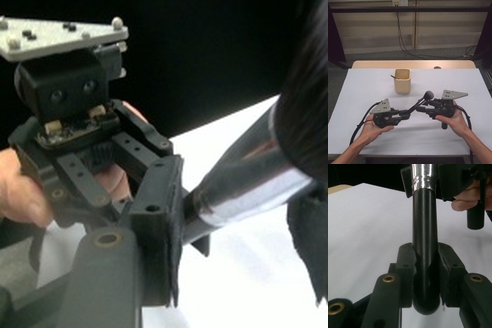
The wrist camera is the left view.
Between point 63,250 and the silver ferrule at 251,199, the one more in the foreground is the silver ferrule at 251,199.
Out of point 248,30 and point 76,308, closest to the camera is point 76,308.
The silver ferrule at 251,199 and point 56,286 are 0.045 m apart.
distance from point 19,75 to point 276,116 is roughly 0.175 m
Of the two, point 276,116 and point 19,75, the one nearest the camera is point 276,116.
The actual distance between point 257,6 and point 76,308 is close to 0.884 m.
